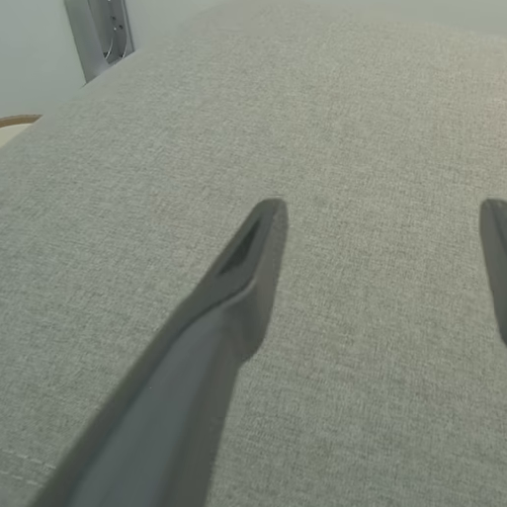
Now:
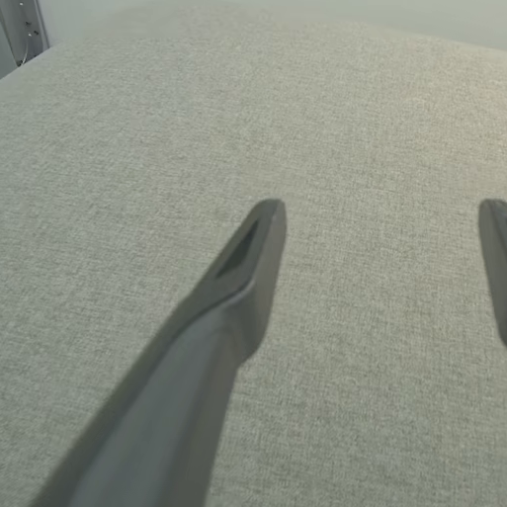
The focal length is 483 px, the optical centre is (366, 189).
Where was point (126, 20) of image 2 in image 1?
[217, 17]
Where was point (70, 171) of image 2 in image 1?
[182, 155]
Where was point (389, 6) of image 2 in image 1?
[459, 7]
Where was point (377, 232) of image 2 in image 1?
[466, 226]
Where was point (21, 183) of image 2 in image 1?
[139, 164]
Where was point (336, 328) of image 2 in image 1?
[431, 313]
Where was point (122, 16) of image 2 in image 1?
[213, 13]
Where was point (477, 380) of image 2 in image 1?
out of view
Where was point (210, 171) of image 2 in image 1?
[307, 161]
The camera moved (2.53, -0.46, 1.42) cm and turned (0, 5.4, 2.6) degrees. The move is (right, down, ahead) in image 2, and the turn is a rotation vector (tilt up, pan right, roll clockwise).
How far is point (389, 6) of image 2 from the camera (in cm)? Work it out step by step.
Match in image 1: (459, 7)
Lens distortion: small
With the camera's turn undone = (459, 7) rotated by (0, -5.4, -2.6) degrees = (404, 6)
Parallax in x = 404 − 389 = 15 px
Pixels from centre = 404 − 366 = 38 px
Depth = (focal length × move right − pixels from centre × move ahead) / parallax = (483 × 2.53 − 38 × 1.42) / 15 = (1221.99 − 53.96) / 15 = 1168.03 / 15 = 77.9 cm
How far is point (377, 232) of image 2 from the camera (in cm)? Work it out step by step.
Match in image 1: (466, 226)
Lens distortion: small
With the camera's turn undone = (466, 226) rotated by (0, -5.4, -2.6) degrees = (421, 222)
Parallax in x = 421 − 377 = 44 px
Pixels from centre = 421 − 366 = 55 px
Depth = (focal length × move right − pixels from centre × move ahead) / parallax = (483 × 2.53 − 55 × 1.42) / 44 = (1221.99 − 78.1) / 44 = 1143.89 / 44 = 26.0 cm
